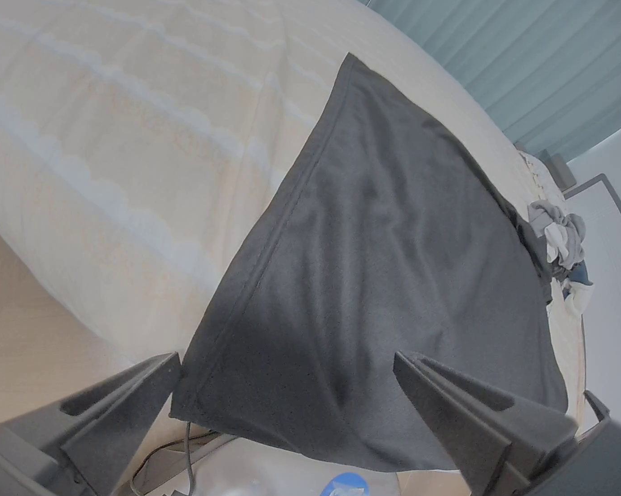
Which one is closer up, point [419, 294] or point [259, 41]?
point [419, 294]

So how far away from us is point [266, 129] in this picture (mm)?
149

Need depth of point [165, 282] from the camera. Use mm.
97

What's the straight distance from point [244, 47] over to point [330, 292] (mm)?
238

How much farther off is point [244, 47] than point [330, 292] (mm)?
52

Tell me the distance from the viewpoint to point [194, 194]. Use mm.
114

